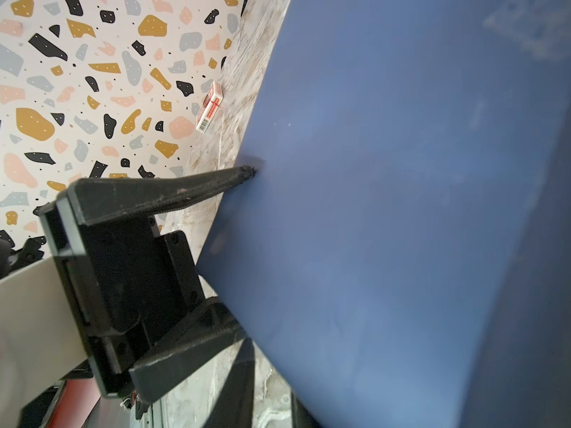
To aim at the paper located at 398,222, must I shift up or down in what my camera sees? up
how much to nudge the hand left or right for the paper
[mm] right by 25
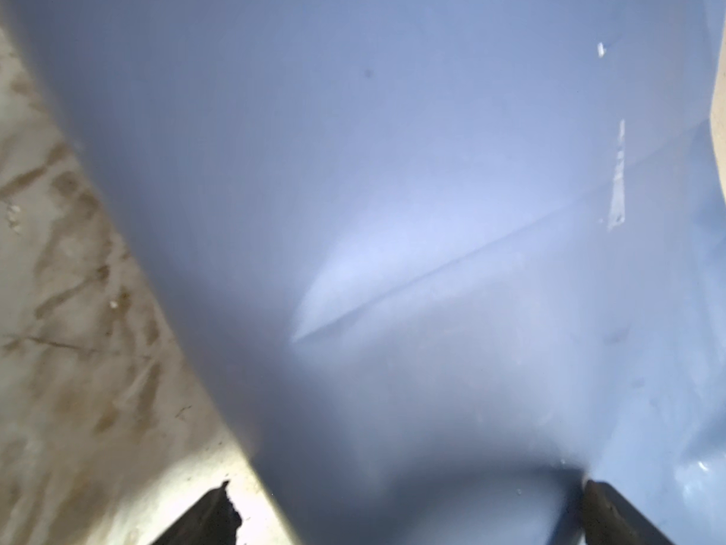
To aim at the paper located at 402,187, must I shift up or down in what my camera sees? up
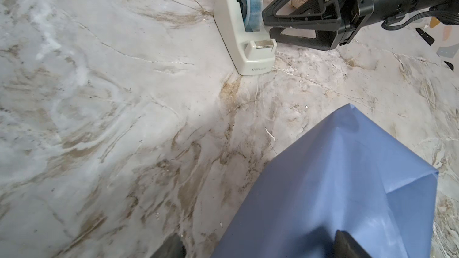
To aim at the tape dispenser located at 237,40, must I shift up or down in what my camera sees? up
